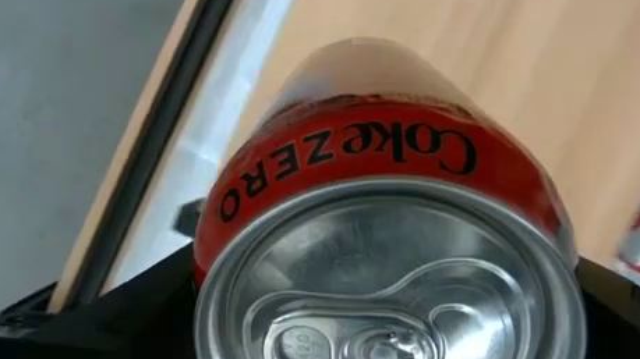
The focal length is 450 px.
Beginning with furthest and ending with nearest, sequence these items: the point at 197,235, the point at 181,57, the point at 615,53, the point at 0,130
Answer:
1. the point at 0,130
2. the point at 181,57
3. the point at 615,53
4. the point at 197,235

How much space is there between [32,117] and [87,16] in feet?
1.026

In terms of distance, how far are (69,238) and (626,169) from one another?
1315 millimetres

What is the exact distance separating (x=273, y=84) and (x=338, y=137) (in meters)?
0.158

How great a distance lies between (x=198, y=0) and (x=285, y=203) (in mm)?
325

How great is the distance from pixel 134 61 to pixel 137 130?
92.7 centimetres

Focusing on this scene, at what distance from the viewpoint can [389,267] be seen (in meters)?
0.067

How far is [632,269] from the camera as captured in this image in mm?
309

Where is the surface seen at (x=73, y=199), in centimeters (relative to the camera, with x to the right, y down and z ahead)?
(-67.3, 5.5, 121.1)

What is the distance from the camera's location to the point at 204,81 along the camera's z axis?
0.372 meters

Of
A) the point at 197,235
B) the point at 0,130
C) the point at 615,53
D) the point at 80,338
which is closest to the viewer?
the point at 80,338

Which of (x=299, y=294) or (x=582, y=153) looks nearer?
(x=299, y=294)

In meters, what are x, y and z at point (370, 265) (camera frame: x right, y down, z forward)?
(0.007, 0.013, 0.067)

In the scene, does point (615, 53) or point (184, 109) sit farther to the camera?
point (184, 109)

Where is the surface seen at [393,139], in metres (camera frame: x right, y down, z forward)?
(0.011, -0.006, 0.066)

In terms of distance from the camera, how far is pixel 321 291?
0.069 meters

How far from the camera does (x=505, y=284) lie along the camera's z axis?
67 millimetres

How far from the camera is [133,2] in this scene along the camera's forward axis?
3.829 feet

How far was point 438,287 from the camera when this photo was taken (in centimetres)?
6.8

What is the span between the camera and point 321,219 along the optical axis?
66 mm

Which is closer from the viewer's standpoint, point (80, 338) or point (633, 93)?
point (80, 338)

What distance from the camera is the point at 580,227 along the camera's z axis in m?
0.220
